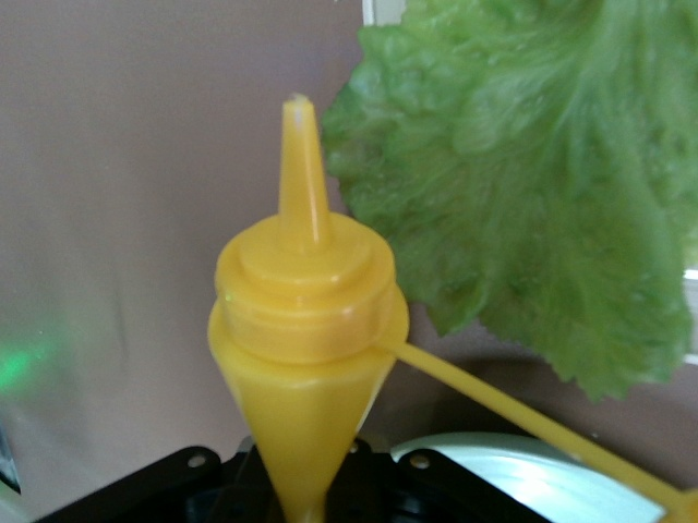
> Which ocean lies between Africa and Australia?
The Indian Ocean lies between Africa and Australia.
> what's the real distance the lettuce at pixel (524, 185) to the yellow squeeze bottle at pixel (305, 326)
6.6 cm
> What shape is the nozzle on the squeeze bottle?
A narrow, tapered cone
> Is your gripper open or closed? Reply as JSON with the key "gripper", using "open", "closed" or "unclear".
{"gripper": "unclear"}
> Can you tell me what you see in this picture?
A yellow squeeze bottle stands close to the camera by black gripper parts, with a green lettuce leaf and a shiny pale round object on a brownish surface.
